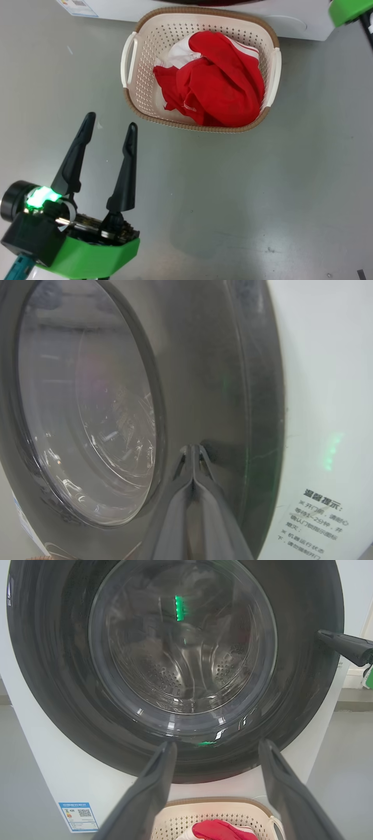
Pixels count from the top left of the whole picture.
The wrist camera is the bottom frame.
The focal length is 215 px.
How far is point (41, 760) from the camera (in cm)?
41.9
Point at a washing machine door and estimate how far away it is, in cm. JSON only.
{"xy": [305, 668], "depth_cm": 35.3}
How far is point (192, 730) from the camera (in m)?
0.448
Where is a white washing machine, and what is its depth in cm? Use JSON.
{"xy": [67, 771], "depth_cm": 44.0}
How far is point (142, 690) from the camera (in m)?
0.420
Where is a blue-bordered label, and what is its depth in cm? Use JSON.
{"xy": [78, 815], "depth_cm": 51.2}
